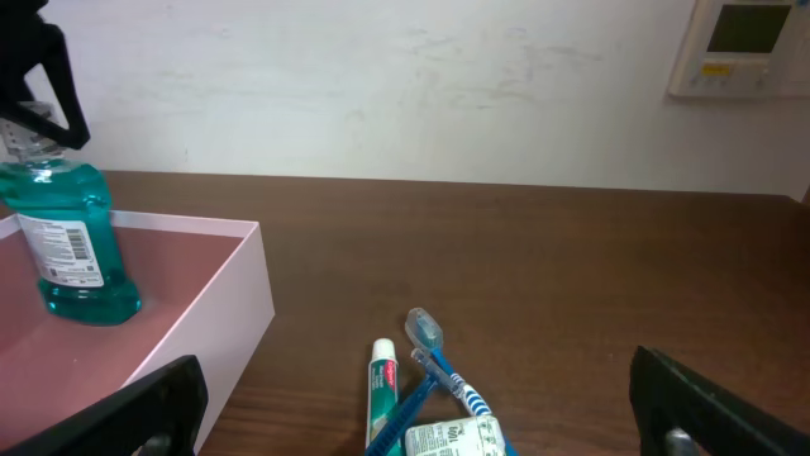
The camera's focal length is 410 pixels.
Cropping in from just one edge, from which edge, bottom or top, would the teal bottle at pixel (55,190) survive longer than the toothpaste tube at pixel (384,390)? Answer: bottom
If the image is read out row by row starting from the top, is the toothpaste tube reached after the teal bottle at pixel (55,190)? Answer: yes
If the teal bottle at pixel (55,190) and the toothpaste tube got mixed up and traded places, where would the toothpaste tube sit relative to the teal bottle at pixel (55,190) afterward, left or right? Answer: left
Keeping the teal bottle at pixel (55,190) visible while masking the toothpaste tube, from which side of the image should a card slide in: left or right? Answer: right
